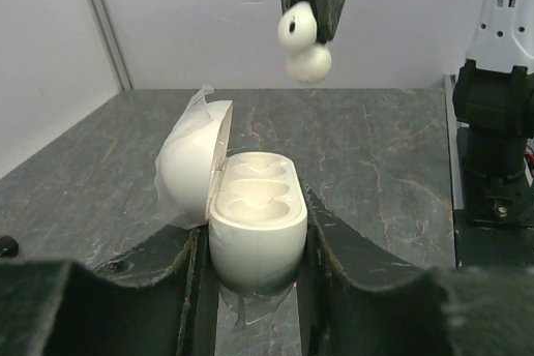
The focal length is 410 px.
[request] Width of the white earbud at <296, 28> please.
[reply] 1.2 centimeters
